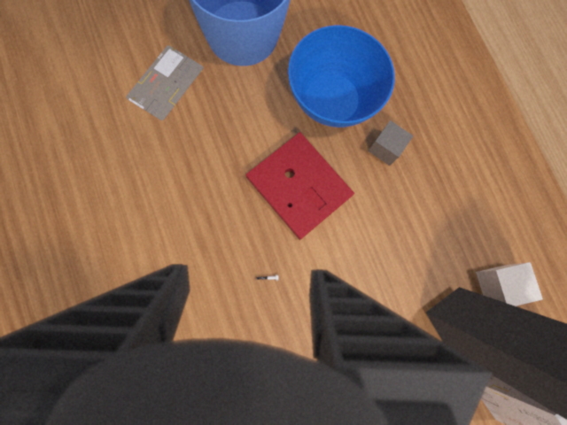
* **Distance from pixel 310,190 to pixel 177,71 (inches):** 8.7 in
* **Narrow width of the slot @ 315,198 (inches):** 0.5 in
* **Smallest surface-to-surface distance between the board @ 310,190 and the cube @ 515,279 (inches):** 6.6 in
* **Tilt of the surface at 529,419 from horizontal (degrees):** 90 degrees
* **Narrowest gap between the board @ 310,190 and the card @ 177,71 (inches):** 4.7 in
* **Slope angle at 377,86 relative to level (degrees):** 66 degrees
